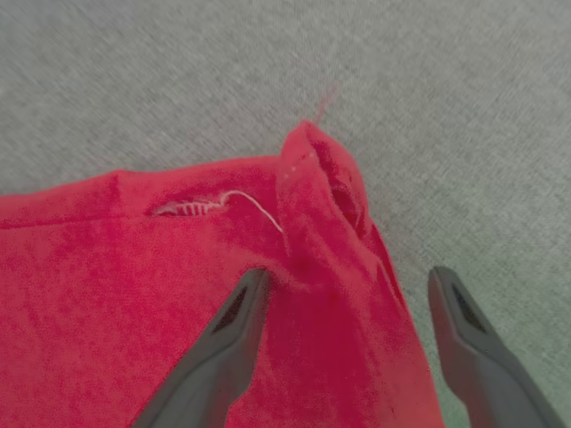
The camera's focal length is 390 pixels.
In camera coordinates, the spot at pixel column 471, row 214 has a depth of 12 cm.
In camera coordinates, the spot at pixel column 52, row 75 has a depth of 15 cm.
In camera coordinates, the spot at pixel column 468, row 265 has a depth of 12 cm.
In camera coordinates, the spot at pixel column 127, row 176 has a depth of 13 cm.
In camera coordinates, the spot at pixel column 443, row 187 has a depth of 12 cm.
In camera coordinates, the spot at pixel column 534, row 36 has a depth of 14 cm.
